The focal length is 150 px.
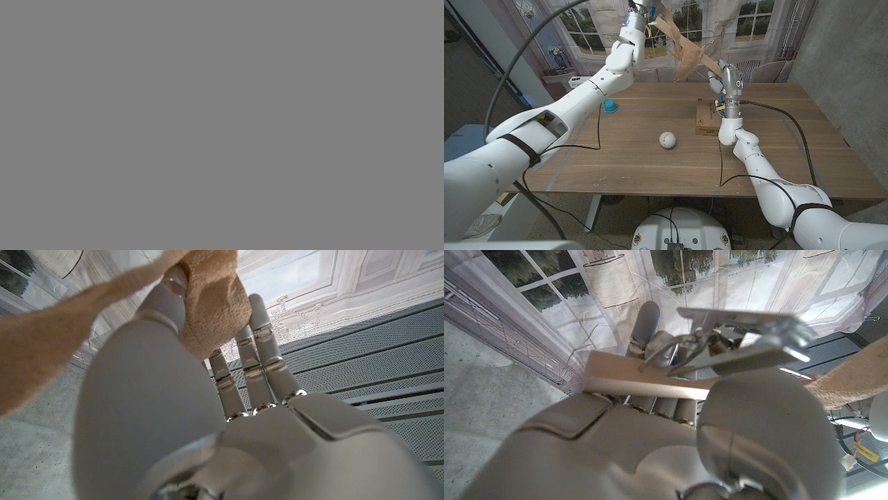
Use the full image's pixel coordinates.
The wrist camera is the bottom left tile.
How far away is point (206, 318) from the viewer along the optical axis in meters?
0.112

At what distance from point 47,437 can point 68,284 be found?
1.931 feet

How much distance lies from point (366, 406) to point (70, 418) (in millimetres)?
1528

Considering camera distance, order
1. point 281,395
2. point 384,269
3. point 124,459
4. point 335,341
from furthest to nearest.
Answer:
1. point 335,341
2. point 384,269
3. point 281,395
4. point 124,459

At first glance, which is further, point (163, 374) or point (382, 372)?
point (382, 372)

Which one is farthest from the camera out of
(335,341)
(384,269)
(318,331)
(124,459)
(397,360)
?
(335,341)

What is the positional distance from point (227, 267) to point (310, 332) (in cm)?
43.9

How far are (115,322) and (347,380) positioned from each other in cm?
125.2

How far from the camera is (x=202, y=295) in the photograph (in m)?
0.105

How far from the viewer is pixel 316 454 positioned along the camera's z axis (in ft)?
0.158

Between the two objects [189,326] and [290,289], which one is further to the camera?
[290,289]

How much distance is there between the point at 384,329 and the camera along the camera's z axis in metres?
1.005

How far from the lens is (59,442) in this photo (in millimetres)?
652

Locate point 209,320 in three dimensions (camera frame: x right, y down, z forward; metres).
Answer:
(-0.007, -0.039, 0.112)

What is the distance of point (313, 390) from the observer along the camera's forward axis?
3.482 feet

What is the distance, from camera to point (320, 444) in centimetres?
5.0

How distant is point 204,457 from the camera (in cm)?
5.2

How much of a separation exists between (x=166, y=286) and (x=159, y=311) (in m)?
0.020

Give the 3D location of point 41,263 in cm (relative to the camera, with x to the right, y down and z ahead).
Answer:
(-38.8, -23.2, 34.0)

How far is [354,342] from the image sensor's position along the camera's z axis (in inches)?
42.08

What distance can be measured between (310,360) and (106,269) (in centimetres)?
125.1

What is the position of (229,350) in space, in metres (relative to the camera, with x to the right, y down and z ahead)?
(0.037, -0.084, 0.501)

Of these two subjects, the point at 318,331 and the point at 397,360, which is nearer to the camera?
the point at 318,331
